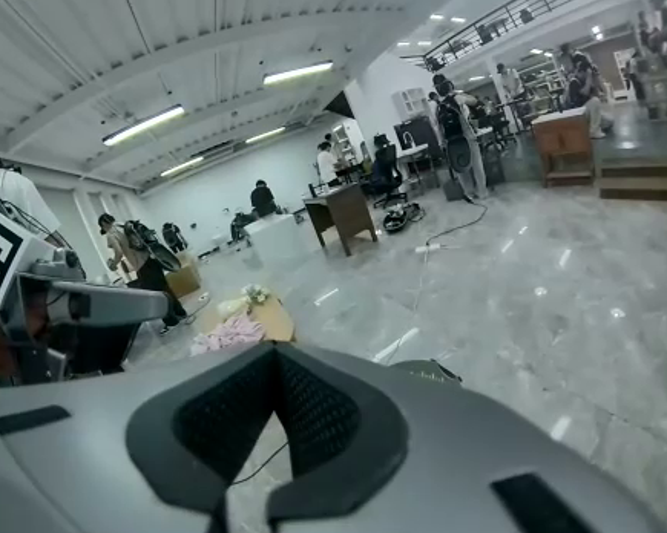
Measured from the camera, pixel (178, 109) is 2.12 m away.
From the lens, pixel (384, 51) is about 2.92 m away.
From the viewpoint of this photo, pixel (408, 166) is 4.32 m away.
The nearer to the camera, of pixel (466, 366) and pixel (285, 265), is pixel (466, 366).
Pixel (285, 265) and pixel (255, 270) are 0.61 m apart.
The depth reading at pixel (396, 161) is 3.72 m.
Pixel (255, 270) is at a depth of 3.51 m.
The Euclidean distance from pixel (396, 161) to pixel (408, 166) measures 0.75 m.
